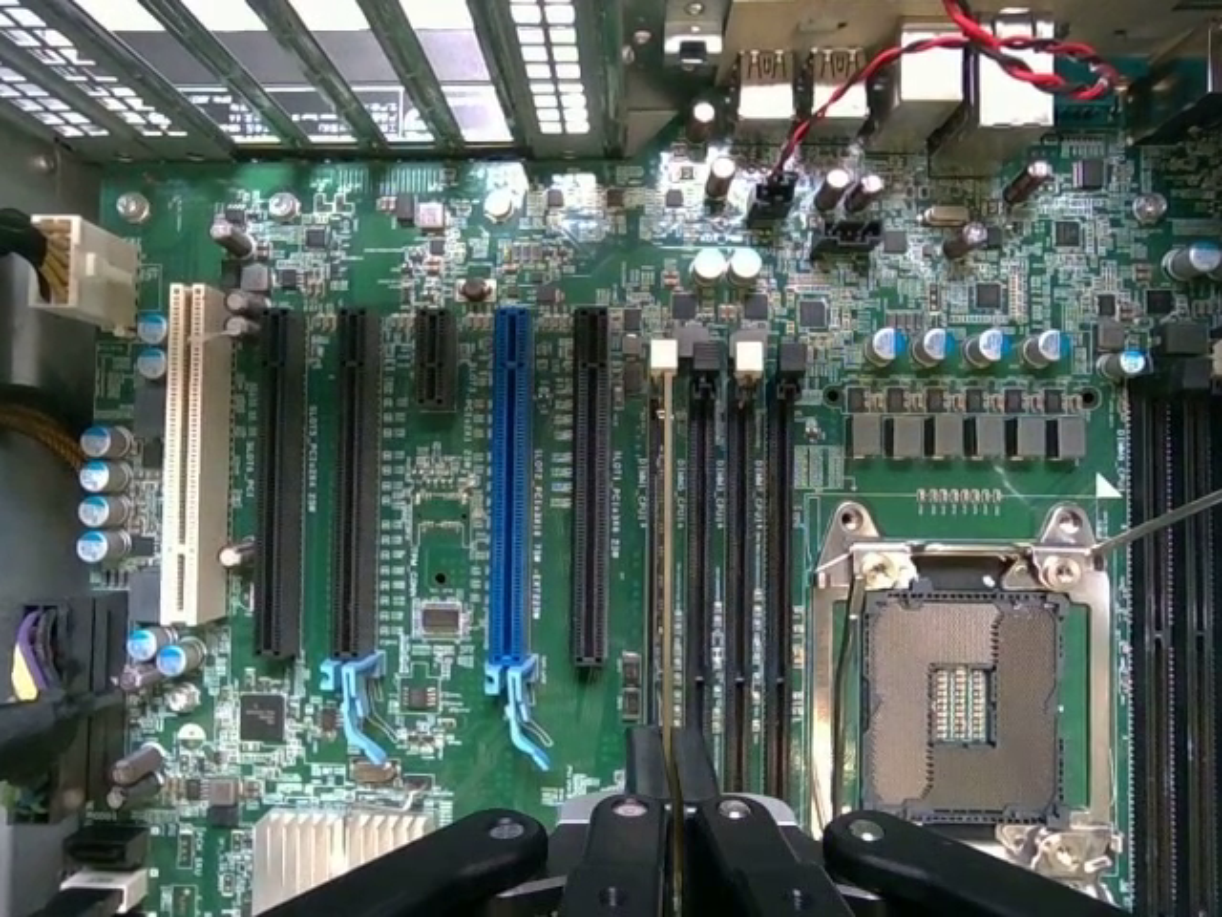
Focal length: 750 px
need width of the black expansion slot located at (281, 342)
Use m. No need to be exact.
~0.01 metres
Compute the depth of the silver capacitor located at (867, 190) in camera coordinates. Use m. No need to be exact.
~0.19 metres
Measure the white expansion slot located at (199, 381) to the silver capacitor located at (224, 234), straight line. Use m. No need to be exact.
~0.04 metres
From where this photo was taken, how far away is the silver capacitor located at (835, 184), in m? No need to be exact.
~0.19 metres
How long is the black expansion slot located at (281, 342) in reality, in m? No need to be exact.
~0.09 metres
